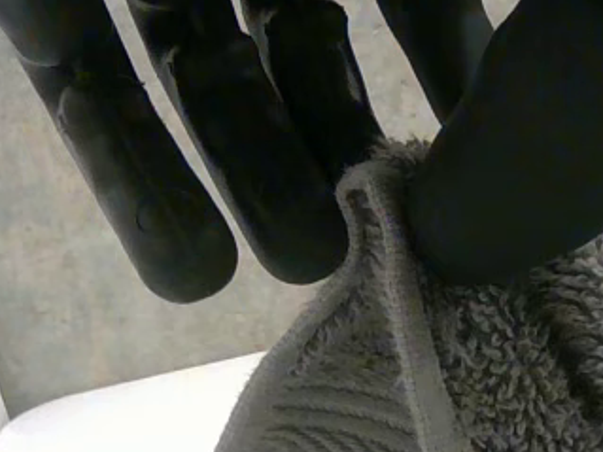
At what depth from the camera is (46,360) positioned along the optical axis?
0.680 metres

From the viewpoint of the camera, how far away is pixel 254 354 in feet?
2.218

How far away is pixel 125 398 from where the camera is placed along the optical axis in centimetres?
64.3

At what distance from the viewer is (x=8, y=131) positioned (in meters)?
0.651

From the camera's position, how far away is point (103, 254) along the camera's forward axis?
0.668 m

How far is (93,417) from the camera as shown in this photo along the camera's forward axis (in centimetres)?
61.4
